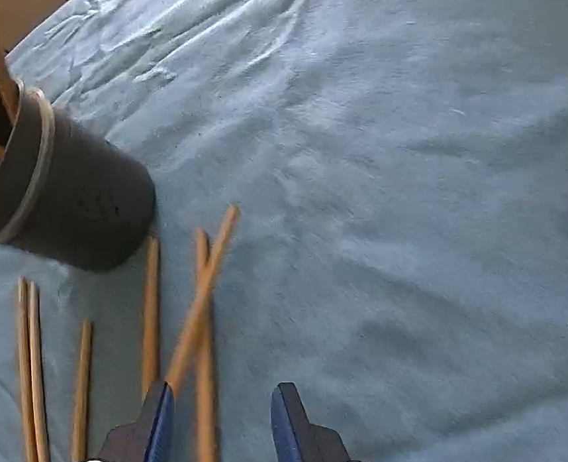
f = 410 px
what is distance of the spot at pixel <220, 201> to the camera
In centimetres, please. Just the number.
20.4

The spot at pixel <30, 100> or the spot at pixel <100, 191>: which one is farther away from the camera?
spot at pixel <100, 191>

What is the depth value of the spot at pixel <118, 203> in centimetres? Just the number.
19.5

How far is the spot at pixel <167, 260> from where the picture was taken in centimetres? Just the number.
20.5

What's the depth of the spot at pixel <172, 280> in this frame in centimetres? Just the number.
20.0

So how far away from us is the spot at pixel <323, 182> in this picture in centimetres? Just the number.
18.5

